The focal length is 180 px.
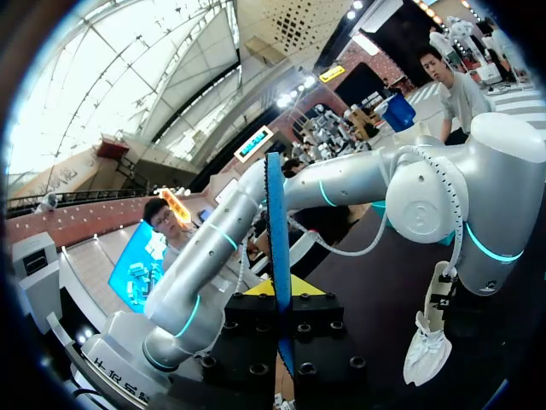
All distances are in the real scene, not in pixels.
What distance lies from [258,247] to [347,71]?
6736mm

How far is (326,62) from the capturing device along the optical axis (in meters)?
4.969

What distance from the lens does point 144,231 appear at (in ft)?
3.743

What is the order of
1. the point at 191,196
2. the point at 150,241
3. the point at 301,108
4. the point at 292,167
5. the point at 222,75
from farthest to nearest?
1. the point at 191,196
2. the point at 301,108
3. the point at 222,75
4. the point at 292,167
5. the point at 150,241

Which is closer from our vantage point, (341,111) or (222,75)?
(222,75)

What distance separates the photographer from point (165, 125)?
463.3 cm

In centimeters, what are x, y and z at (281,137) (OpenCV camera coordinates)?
(-12.5, -305.6, 709.3)

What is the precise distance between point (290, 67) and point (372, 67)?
3187mm

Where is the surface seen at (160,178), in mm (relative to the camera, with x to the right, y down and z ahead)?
(-4924, -1272, 5815)

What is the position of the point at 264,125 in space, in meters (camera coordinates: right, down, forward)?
(-0.892, -3.624, 7.031)

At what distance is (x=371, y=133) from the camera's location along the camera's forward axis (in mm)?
4425

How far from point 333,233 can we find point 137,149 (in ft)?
19.611

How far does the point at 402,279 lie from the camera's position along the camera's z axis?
473 mm

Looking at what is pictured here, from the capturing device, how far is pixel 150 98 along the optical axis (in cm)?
332.7

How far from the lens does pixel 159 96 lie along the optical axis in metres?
3.556

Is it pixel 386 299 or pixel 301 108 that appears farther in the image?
pixel 301 108

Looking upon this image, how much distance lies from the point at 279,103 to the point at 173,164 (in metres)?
4.961

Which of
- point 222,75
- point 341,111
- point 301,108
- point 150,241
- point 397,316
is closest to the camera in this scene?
point 397,316

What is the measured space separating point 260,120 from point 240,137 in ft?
3.899

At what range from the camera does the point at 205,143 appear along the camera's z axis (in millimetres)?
6663

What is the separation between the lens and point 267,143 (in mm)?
7281

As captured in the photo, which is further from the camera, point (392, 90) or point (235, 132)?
point (235, 132)

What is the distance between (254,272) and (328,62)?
726.2cm
